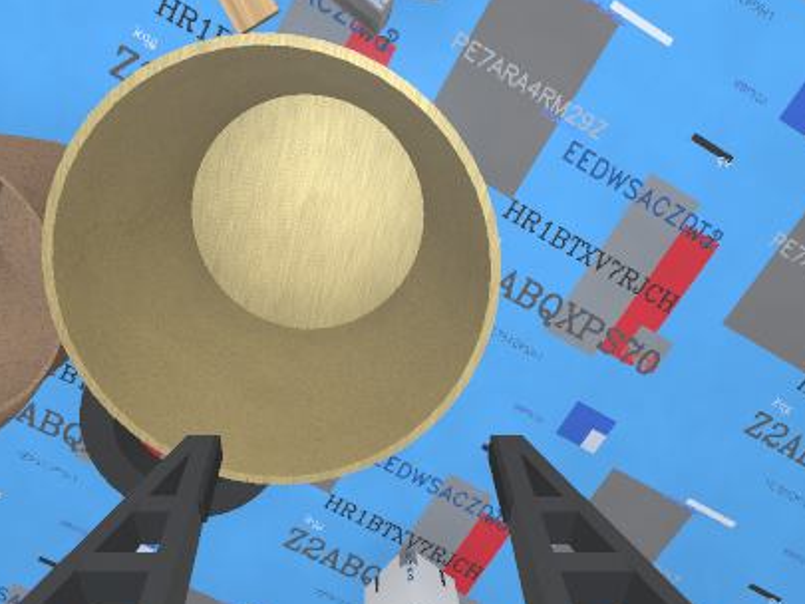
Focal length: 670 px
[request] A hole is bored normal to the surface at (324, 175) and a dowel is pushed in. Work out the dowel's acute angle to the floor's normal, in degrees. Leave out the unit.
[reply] 0
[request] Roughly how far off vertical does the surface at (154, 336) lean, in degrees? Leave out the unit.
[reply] 1
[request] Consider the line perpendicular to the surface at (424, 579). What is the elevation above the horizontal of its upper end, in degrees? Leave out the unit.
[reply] 0
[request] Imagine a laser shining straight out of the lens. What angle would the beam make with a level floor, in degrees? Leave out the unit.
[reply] 75
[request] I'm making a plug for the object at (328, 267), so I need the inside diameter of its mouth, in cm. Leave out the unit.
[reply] 12.9
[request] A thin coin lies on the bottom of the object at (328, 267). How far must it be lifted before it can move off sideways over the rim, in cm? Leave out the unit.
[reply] 15.2
